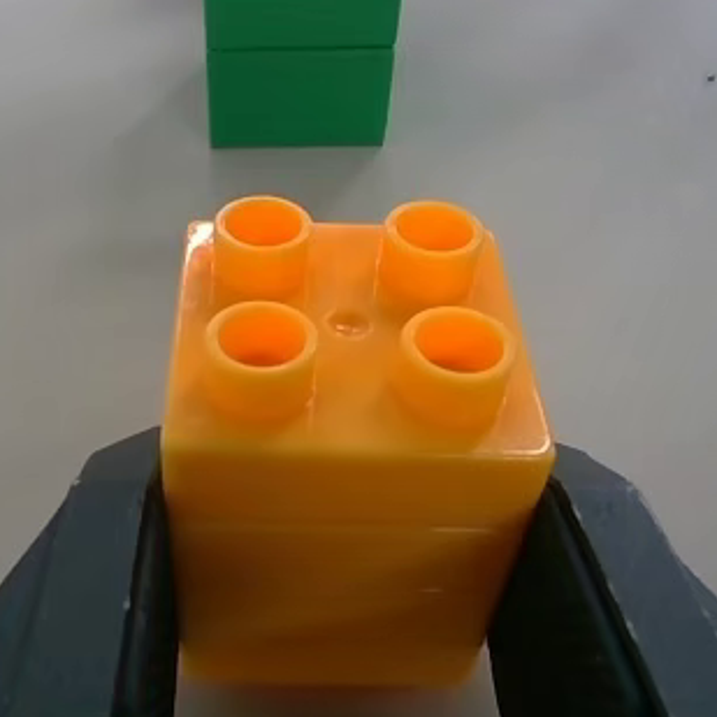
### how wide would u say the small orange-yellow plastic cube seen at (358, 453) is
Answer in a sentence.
The small orange-yellow plastic cube seen at (358, 453) measures 1.2 inches across.

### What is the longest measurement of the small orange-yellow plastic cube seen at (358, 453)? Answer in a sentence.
The longest side of the small orange-yellow plastic cube seen at (358, 453) is approximately 1.8 inches.

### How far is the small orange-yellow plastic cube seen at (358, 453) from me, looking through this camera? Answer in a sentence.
The camera is separated from the small orange-yellow plastic cube seen at (358, 453) by 2.9 inches.

